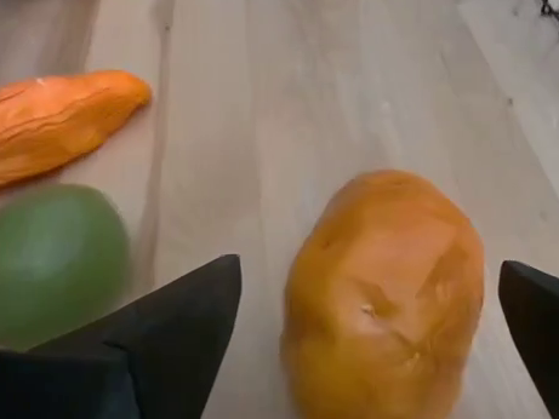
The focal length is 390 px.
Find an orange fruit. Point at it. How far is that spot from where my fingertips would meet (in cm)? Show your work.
Where the fingertips would meet: at (377, 271), depth ≈ 10.9 cm
Orange fruit: at (386, 287), depth ≈ 10.7 cm
Ahead = object depth − fingertip depth = 10.7 − 10.9 = -0.2 cm
Right of the fingertips ≈ 0.2 cm
Down from the fingertips ≈ 0.4 cm
Distance = √(ahead² + right² + down²) = √((-0.2)² + 0.2² + 0.4²) = 0.5 cm
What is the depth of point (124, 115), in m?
0.20
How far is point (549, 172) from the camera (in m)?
0.20
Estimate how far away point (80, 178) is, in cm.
18.5
